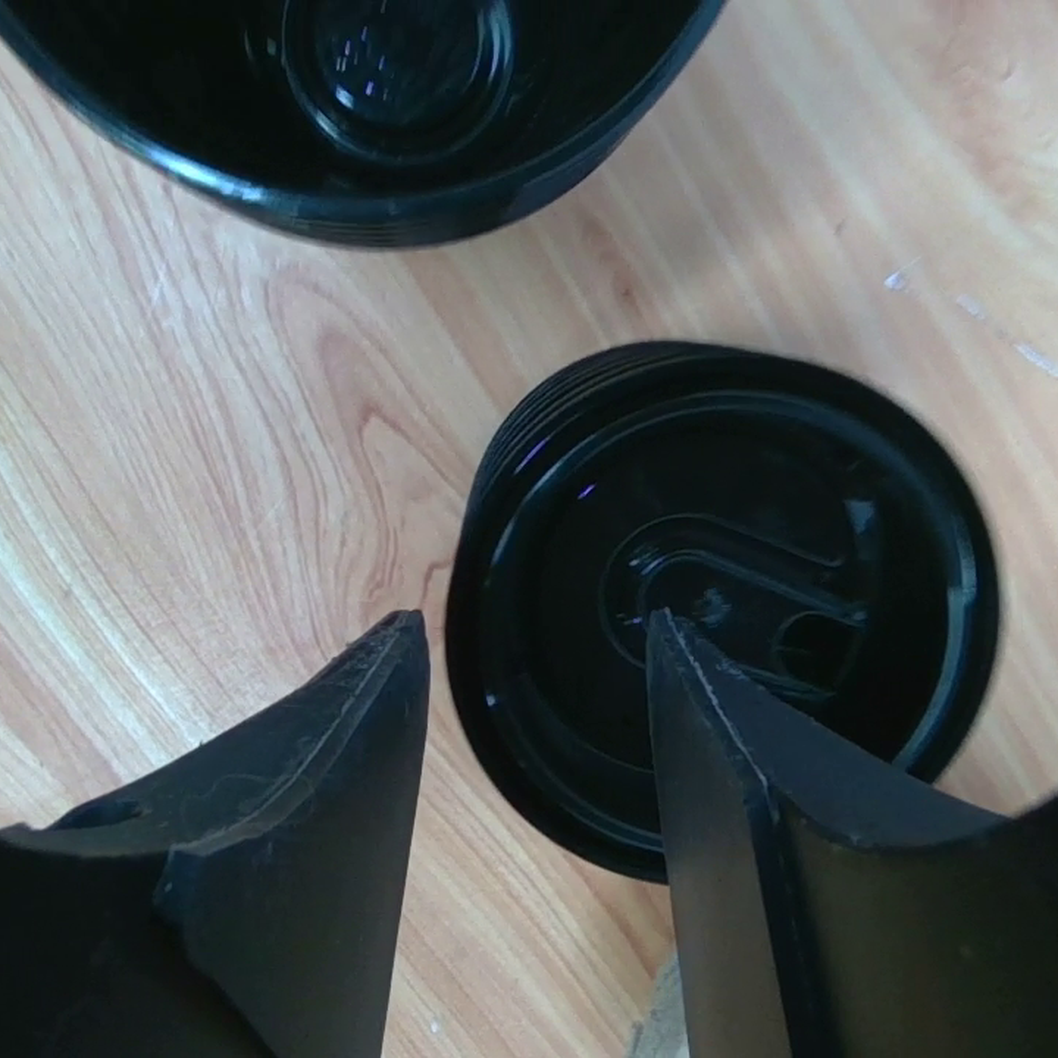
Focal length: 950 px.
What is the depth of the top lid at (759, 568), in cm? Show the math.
Physical size ≈ 9.3 cm
Edges: (451, 685), (969, 489)
Size in the image = √((969 − 451)² + (685 − 489)²) = 554 px
Distance = focal length × physical size ÷ size in the image = 950 × 9.3 ÷ 554 = 15.9 cm
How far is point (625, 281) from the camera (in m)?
0.23
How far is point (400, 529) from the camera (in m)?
0.23
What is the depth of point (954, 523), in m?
0.16
